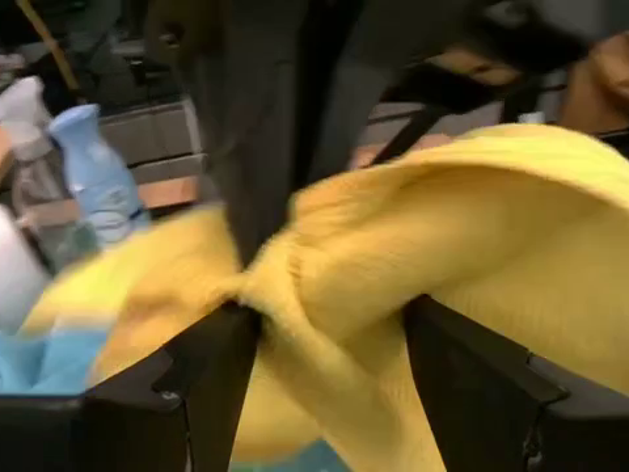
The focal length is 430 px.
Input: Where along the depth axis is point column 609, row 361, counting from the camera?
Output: 0.11 meters
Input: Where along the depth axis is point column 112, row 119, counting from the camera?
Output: 2.55 meters
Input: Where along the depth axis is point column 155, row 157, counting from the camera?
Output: 2.37 meters
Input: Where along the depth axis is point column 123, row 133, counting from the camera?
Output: 2.48 meters
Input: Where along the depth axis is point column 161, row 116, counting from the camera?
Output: 2.57 meters
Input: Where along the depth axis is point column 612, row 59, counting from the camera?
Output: 1.08 meters
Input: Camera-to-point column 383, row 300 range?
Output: 0.10 meters
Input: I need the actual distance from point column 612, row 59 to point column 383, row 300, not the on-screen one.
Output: 1.28 meters
